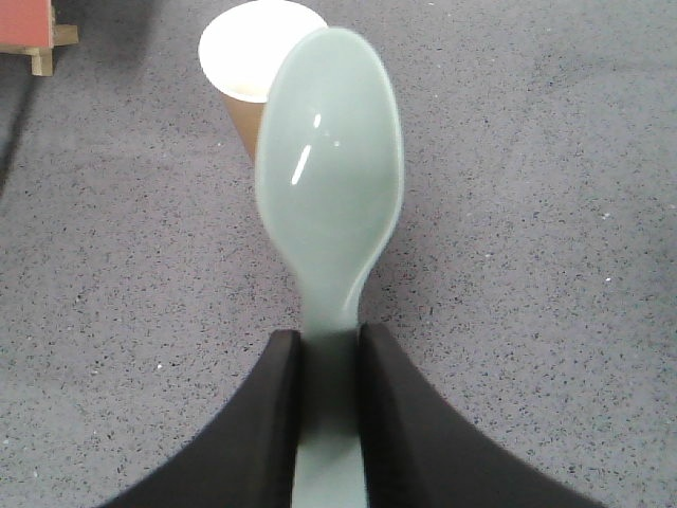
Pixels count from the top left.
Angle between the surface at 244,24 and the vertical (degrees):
10
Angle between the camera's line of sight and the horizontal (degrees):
66
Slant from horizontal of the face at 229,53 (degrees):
75
